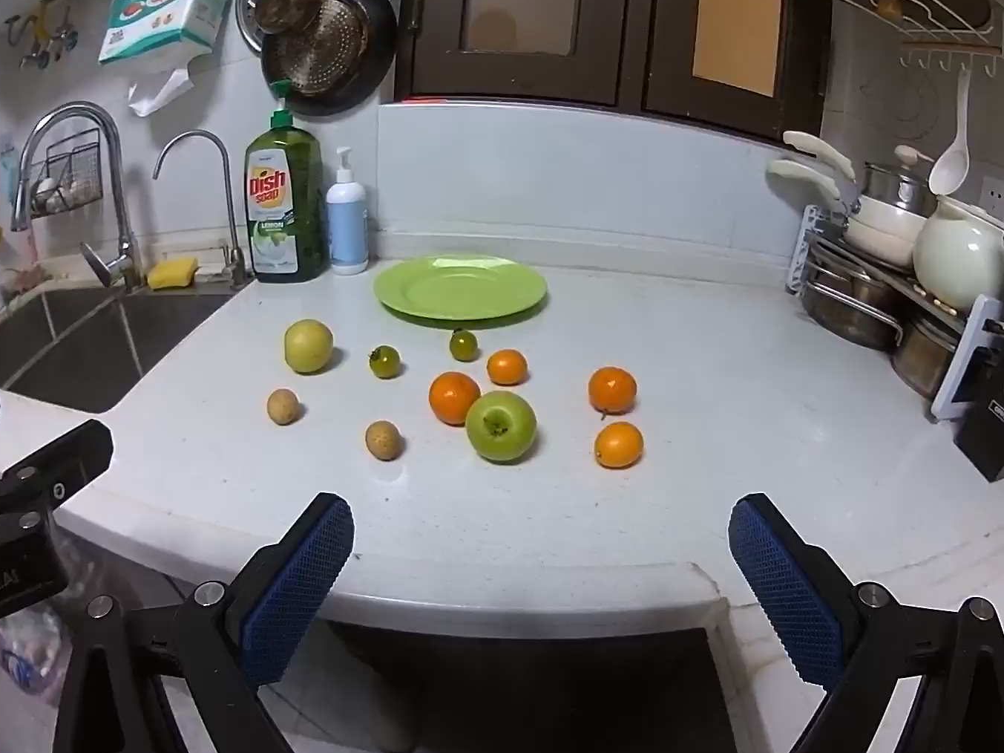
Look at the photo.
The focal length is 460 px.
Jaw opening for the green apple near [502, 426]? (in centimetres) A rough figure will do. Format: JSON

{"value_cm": 5}

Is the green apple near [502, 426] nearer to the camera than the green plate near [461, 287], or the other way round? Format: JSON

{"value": "green apple"}

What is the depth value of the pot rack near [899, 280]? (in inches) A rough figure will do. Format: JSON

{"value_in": 18}

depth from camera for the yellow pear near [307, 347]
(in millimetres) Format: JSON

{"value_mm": 375}

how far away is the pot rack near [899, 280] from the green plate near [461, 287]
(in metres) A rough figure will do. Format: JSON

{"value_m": 0.60}

